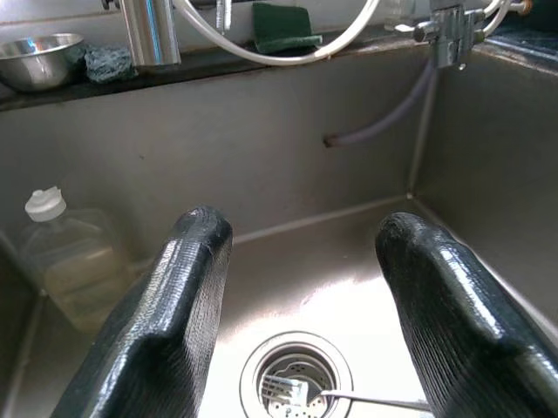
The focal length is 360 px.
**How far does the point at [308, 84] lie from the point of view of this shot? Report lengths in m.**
0.38

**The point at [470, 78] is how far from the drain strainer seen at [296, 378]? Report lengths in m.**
0.35

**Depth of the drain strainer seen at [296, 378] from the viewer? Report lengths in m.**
0.34

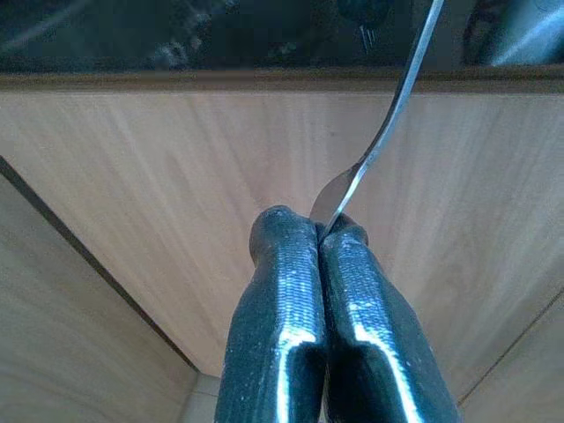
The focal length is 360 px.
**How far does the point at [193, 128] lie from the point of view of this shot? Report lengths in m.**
0.26

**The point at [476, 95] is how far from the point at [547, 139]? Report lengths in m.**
0.05

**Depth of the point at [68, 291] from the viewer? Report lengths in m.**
0.43

